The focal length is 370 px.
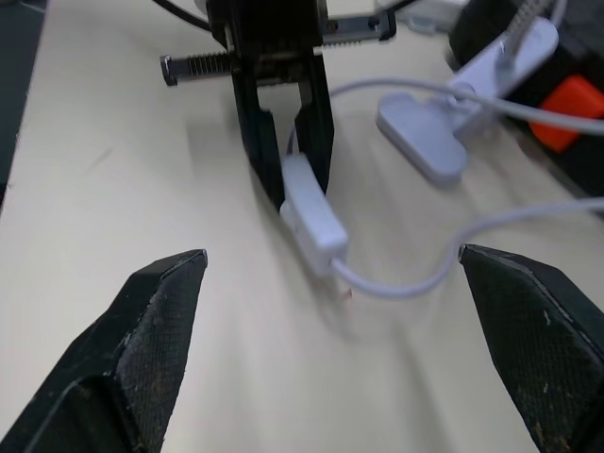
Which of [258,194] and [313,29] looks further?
[258,194]

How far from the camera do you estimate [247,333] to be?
0.177 meters

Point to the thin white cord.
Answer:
[413, 291]

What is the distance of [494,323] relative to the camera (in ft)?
0.283

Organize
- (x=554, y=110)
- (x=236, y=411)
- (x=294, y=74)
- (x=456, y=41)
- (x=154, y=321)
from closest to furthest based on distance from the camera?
(x=154, y=321)
(x=236, y=411)
(x=294, y=74)
(x=554, y=110)
(x=456, y=41)

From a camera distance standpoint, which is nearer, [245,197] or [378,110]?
[245,197]

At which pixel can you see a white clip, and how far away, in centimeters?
(424, 133), 24.3 centimeters

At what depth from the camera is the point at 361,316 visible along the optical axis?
0.626ft

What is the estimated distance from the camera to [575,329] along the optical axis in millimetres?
61

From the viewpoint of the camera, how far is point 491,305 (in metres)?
0.088

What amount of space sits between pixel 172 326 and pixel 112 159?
165mm

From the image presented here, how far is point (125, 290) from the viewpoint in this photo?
73mm

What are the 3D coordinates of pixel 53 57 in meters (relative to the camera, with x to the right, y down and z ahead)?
(-0.159, -0.111, 0.240)

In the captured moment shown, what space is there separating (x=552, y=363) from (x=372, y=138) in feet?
0.682

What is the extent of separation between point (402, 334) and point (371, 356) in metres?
0.021

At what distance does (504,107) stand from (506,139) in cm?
5.3

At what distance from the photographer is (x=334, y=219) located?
153mm

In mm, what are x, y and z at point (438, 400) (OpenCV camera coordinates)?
(67, 83, 176)

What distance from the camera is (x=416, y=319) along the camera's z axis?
0.638 ft
